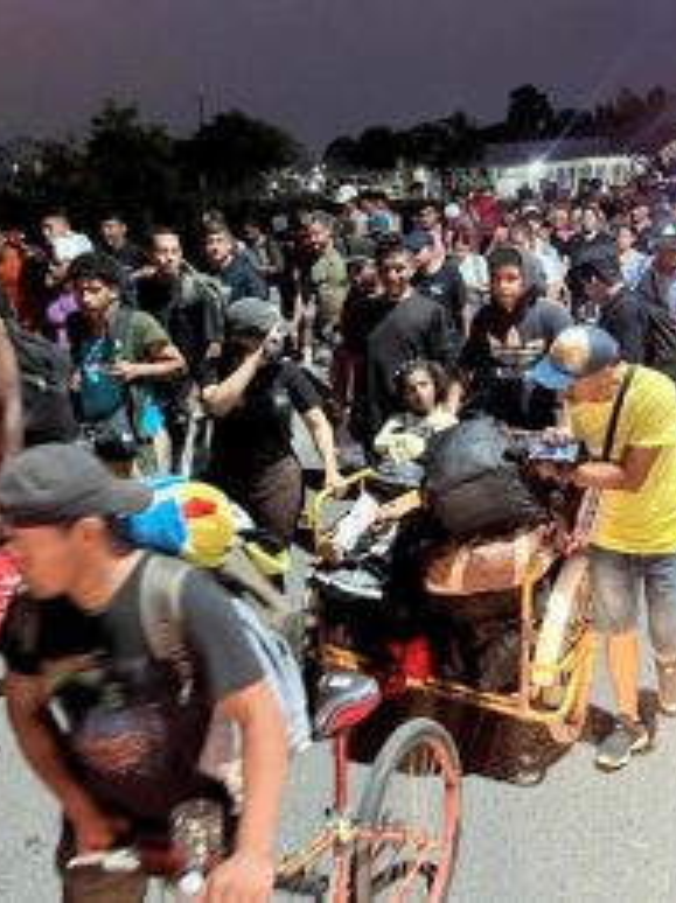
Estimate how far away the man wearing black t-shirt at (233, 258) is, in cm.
577.3
